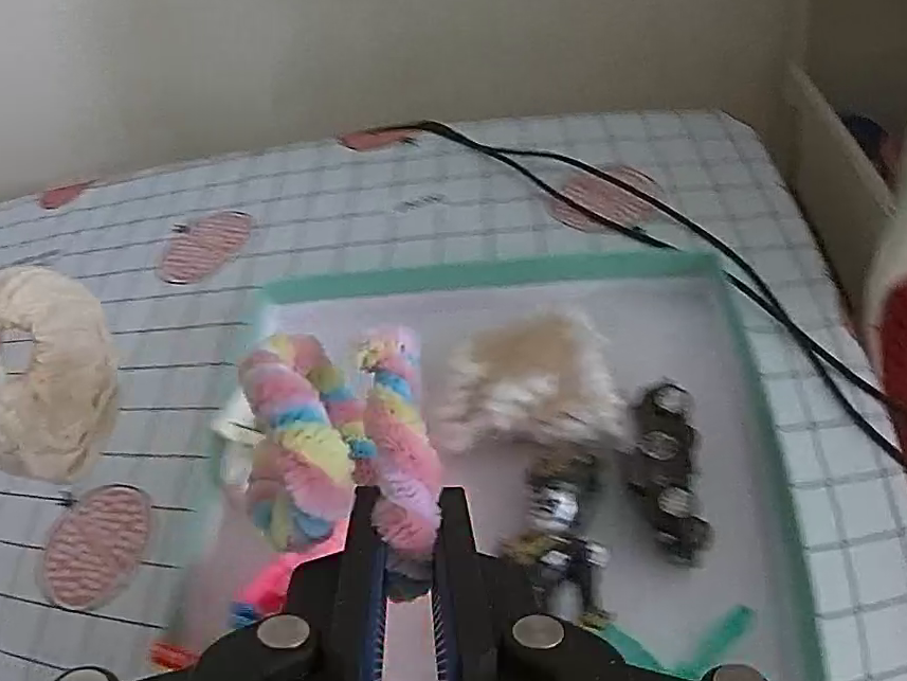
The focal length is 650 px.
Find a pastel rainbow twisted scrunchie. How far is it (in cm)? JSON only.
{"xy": [337, 434], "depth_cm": 10.1}
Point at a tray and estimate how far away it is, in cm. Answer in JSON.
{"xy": [493, 271], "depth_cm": 31.3}
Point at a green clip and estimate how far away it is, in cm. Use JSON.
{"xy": [709, 634], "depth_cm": 19.9}
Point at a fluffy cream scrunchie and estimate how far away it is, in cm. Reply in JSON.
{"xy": [526, 375], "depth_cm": 25.0}
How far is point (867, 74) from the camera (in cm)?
41.1
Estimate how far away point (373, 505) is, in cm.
9.8
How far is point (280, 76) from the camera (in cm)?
53.1
